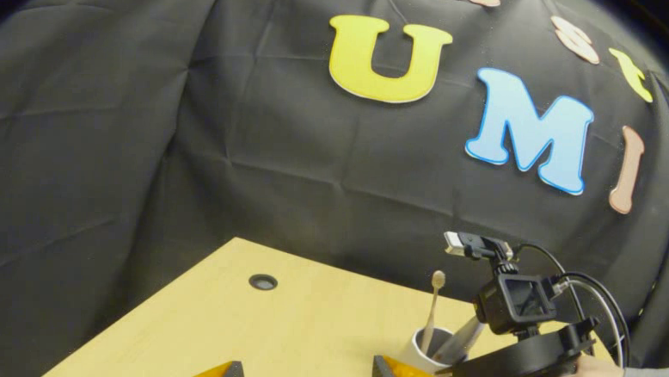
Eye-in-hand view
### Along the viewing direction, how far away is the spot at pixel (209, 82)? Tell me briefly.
30.6 inches from the camera.

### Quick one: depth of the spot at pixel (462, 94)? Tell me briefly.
Close to 26.4 inches.

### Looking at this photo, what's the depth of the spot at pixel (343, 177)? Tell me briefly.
Close to 29.6 inches.

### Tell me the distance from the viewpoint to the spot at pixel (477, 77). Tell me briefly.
The depth is 25.6 inches.

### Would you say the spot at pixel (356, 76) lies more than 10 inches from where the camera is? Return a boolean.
true

